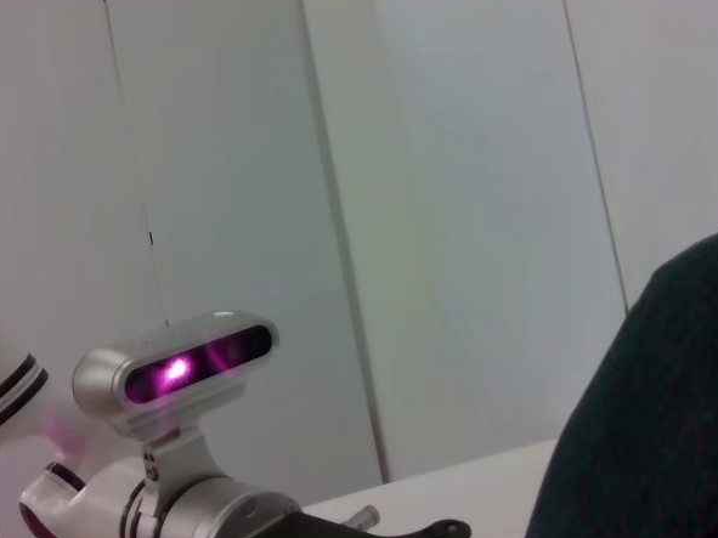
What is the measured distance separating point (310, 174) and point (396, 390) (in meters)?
0.417

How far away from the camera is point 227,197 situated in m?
1.292

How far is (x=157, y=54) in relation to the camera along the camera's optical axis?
50.22 inches

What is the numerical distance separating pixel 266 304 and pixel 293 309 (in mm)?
49

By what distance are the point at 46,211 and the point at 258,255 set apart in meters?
0.351

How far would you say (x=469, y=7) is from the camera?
2.589 feet

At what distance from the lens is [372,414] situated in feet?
4.405

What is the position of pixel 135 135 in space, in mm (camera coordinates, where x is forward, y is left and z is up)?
(1257, 381, 228)

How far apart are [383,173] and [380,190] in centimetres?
3.3

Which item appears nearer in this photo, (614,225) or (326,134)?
(614,225)

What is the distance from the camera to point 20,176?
3.945 feet

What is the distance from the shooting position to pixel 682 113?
554 mm

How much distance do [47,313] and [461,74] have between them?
2.556 feet

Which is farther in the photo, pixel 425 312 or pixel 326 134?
pixel 326 134

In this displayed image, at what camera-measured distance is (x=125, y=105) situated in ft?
4.120

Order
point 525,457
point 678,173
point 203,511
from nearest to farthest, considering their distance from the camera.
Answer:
point 203,511 → point 678,173 → point 525,457

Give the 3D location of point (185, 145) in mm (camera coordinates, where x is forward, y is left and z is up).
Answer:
(1278, 302, 215)

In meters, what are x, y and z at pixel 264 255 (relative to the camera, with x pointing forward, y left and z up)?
(1.304, 0.168, 0.024)

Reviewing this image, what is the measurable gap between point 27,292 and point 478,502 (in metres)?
0.862

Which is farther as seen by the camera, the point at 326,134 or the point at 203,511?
the point at 326,134

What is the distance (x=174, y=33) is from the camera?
1285mm

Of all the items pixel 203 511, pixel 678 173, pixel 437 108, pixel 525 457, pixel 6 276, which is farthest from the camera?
pixel 6 276

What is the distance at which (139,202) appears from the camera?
1251 millimetres
